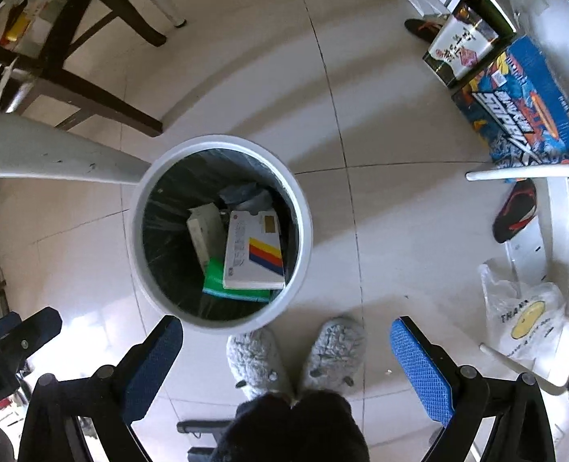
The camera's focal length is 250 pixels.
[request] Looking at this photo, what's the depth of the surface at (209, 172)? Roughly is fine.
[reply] ~14 in
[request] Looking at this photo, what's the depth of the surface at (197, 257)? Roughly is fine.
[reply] ~17 in
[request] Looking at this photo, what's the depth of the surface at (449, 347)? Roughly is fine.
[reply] ~20 in
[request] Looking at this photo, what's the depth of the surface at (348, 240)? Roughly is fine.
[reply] ~21 in
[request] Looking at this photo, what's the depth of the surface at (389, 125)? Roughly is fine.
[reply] ~20 in
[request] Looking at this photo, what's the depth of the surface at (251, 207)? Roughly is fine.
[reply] ~15 in
